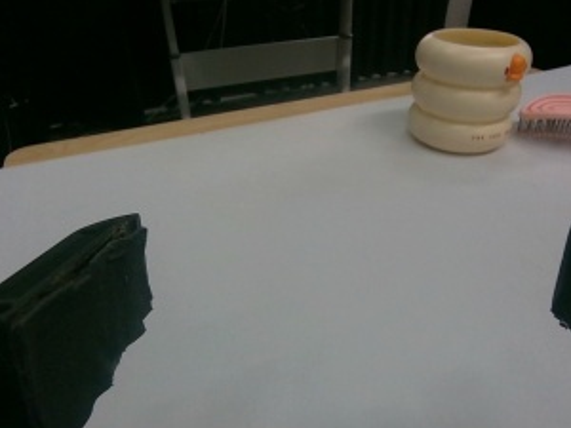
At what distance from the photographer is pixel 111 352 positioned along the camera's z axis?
0.078m

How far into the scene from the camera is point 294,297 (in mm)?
248

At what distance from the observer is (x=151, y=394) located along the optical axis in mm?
201

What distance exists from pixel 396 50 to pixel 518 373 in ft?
8.391

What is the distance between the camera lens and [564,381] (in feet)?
0.636

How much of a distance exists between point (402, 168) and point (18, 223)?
0.318 meters

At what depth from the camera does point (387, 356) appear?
0.211 metres

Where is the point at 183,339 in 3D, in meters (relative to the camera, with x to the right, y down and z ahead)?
(-0.055, 0.068, 0.227)

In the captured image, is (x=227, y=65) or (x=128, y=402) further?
(x=227, y=65)

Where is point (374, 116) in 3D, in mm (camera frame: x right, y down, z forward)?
(104, -113, 477)

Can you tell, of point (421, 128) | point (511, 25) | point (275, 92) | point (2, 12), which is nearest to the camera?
point (421, 128)

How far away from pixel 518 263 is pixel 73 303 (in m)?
0.273

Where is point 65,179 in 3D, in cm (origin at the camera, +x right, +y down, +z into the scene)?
(-19.3, -3.0, 37.7)

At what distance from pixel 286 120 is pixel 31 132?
5.254 ft

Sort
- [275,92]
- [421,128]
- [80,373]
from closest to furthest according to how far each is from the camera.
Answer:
[80,373] < [421,128] < [275,92]

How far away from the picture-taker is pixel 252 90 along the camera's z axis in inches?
86.51

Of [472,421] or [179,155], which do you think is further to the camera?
[179,155]

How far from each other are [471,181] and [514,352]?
0.181m

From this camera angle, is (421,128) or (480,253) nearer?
(480,253)

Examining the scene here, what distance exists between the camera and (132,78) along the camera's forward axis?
158.3 cm

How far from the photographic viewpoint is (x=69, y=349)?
0.068 meters

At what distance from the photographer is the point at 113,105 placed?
1.680m

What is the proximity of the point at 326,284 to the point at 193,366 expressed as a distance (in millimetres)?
91
